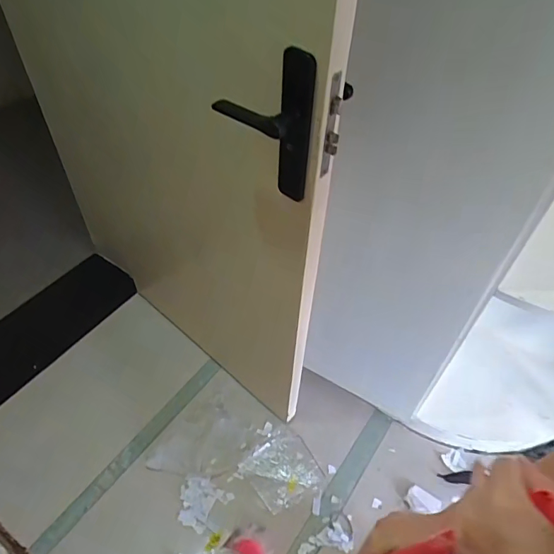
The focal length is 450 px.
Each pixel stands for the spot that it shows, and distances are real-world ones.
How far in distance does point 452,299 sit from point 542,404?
662mm

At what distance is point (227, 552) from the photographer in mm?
1095

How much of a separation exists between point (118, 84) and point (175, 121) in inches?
6.78

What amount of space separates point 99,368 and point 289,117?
105.1 cm

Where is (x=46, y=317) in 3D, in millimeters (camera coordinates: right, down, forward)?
(-765, 135, 1478)

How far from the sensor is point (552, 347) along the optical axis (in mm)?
1335

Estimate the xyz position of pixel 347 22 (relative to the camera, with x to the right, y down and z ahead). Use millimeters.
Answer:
(88, -320, 560)

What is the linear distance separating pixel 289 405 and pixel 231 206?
2.158 ft

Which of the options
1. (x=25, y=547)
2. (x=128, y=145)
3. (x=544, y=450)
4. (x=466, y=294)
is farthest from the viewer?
(x=544, y=450)

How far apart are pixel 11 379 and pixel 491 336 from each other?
1488 mm

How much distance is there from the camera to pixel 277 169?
0.698 meters

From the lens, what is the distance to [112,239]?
138.0 centimetres

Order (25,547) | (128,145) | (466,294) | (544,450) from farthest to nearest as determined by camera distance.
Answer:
(544,450)
(25,547)
(128,145)
(466,294)

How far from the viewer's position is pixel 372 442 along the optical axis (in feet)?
4.271

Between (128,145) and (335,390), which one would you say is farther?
(335,390)

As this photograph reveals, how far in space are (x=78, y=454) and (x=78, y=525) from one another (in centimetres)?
18.7

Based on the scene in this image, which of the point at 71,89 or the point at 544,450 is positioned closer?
the point at 71,89

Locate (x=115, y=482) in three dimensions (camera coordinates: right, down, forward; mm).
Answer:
(-441, 562, 1216)

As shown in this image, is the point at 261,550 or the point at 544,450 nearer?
the point at 261,550

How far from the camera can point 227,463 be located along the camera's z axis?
1.243 meters

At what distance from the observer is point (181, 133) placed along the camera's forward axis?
0.866 m

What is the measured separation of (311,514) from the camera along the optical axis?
1.182m

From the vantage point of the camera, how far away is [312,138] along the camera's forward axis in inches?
24.92
